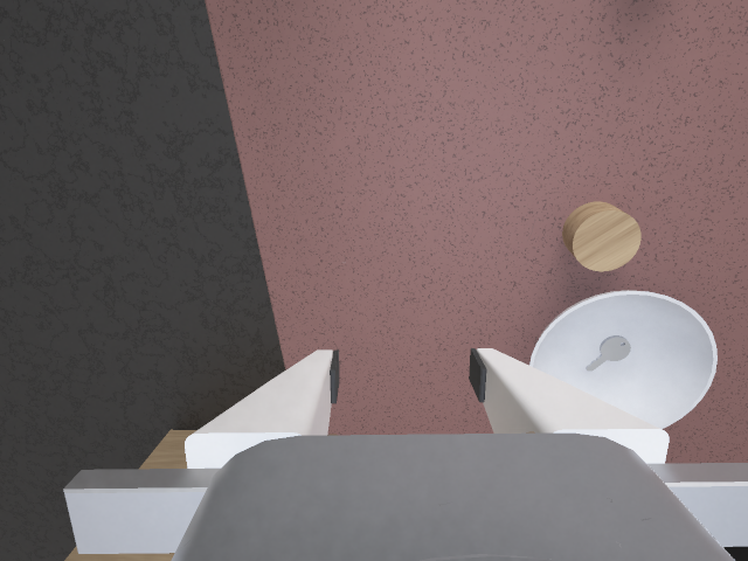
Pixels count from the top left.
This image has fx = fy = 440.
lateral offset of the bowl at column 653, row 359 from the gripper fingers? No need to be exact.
Something like 0.24 m right.

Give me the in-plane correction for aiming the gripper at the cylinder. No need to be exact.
Slide 0.17 m right and 0.01 m up.

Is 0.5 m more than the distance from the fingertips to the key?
yes

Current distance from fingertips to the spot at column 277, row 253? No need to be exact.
Approximately 0.29 m.

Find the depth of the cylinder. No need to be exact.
Maybe 0.34 m.

